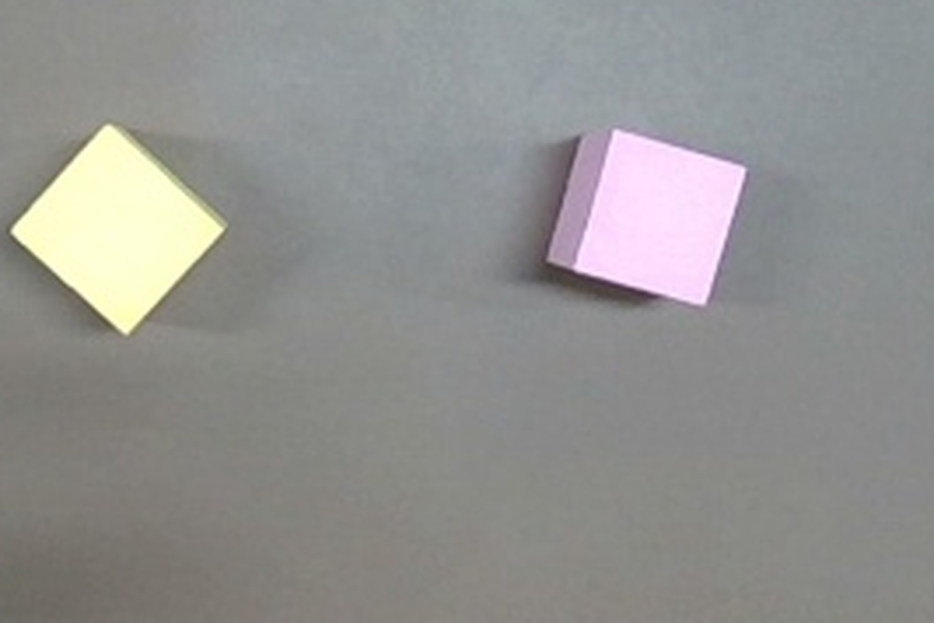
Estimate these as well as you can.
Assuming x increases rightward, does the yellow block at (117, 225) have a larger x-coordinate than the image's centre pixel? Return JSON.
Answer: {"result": "no"}
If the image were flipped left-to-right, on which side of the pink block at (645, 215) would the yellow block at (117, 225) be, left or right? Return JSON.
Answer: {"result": "right"}
